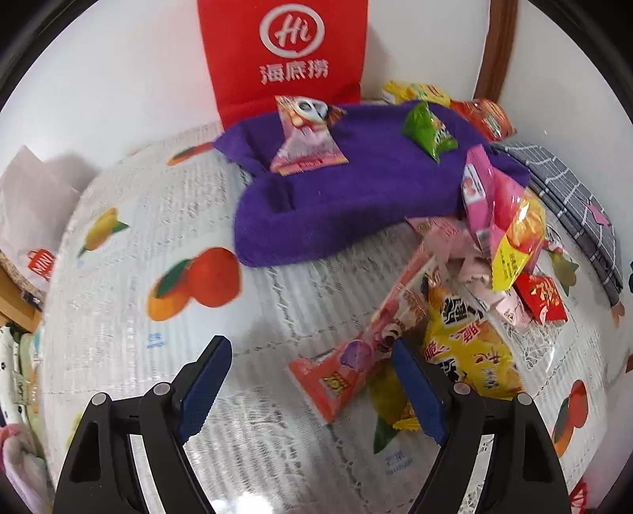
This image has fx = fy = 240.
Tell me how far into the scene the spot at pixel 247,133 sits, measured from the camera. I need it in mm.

242mm

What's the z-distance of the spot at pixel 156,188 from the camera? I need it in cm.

24.3cm

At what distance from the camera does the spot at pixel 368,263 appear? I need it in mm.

173mm

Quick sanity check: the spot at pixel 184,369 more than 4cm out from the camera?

yes

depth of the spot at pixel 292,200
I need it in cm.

20.7cm

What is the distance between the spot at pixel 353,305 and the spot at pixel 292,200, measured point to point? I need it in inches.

4.3in

